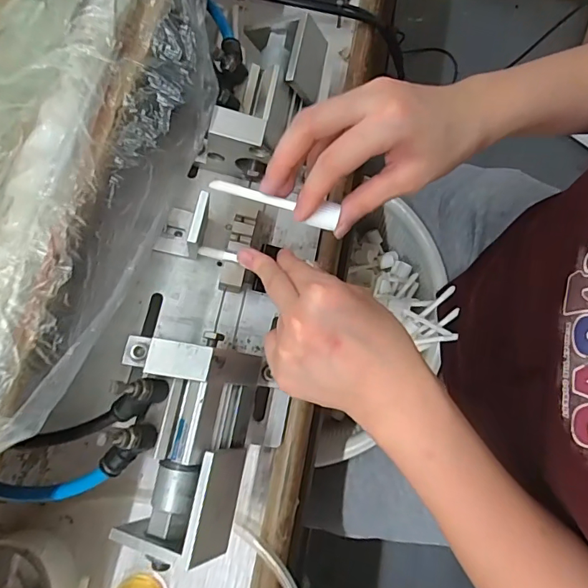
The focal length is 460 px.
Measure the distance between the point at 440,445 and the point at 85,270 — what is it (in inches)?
8.29

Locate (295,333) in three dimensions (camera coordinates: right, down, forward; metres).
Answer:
(0.002, 0.020, 0.252)

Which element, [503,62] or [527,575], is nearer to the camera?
[527,575]

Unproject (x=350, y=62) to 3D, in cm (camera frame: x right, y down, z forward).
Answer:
(5.4, -22.1, 41.3)

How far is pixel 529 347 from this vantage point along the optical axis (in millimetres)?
306

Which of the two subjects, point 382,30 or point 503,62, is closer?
point 382,30

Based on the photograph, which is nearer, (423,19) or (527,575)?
(527,575)

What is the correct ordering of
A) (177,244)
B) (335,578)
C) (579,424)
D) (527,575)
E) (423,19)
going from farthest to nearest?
1. (423,19)
2. (335,578)
3. (177,244)
4. (527,575)
5. (579,424)

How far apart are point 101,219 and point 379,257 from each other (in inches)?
16.95

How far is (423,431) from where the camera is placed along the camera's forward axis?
0.25m

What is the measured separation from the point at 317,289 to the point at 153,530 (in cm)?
17.7

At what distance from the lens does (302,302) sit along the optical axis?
0.840 ft

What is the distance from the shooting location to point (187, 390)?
0.29 meters

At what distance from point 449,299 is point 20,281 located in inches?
16.34

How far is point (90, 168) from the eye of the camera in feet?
0.80

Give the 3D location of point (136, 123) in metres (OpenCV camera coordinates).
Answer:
(-0.091, -0.100, 0.268)

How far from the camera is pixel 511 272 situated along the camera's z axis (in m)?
0.34

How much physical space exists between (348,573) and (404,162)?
96.3cm

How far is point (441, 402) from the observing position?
0.26m

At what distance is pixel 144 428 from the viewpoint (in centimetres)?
28.2

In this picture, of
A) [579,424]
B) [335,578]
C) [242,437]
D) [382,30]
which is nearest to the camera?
[579,424]

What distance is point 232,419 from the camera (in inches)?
12.25
